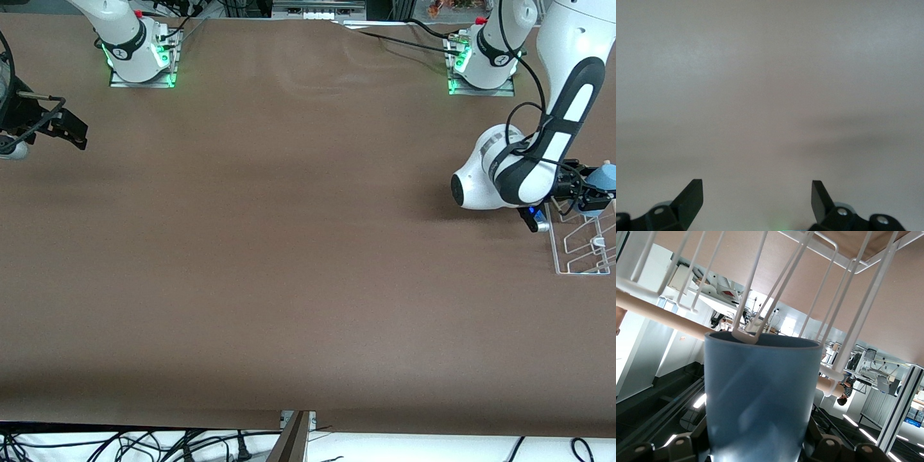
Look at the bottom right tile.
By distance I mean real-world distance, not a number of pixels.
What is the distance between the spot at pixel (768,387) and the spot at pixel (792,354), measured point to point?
My estimate is 2.3 cm.
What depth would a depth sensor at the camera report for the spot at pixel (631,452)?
I'd estimate 9.7 cm.
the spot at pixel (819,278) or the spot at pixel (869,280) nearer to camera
Closer: the spot at pixel (869,280)
